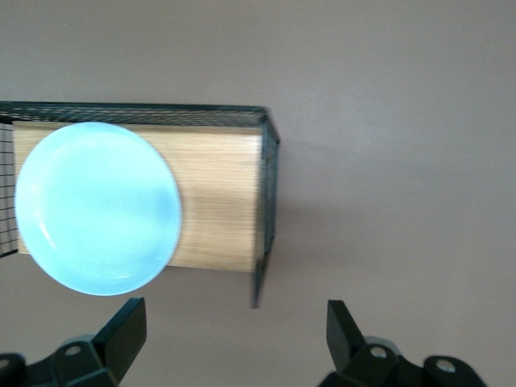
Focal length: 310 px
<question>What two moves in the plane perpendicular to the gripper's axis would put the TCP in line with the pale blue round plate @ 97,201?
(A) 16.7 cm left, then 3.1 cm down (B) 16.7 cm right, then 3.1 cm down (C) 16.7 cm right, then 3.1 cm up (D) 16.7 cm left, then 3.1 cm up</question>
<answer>(D) 16.7 cm left, then 3.1 cm up</answer>
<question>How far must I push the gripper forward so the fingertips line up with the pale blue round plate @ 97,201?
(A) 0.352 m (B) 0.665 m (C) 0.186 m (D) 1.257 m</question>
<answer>(C) 0.186 m</answer>
